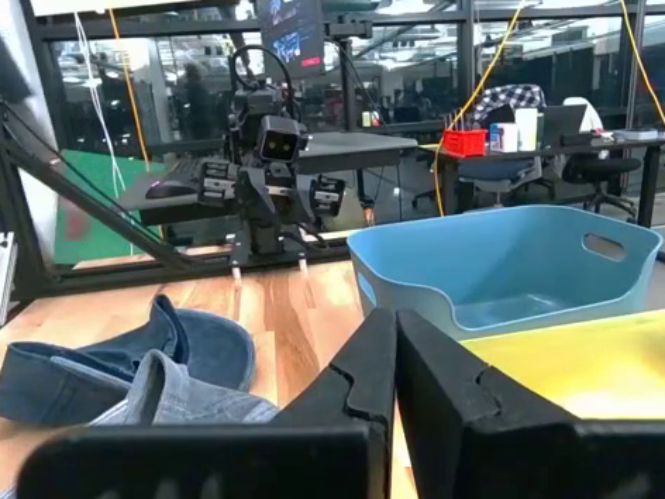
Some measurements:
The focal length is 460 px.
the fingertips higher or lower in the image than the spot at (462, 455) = higher
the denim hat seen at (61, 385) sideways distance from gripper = left: 26.0 centimeters
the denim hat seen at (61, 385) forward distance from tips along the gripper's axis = 22.2 centimeters
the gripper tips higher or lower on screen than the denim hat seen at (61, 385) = higher
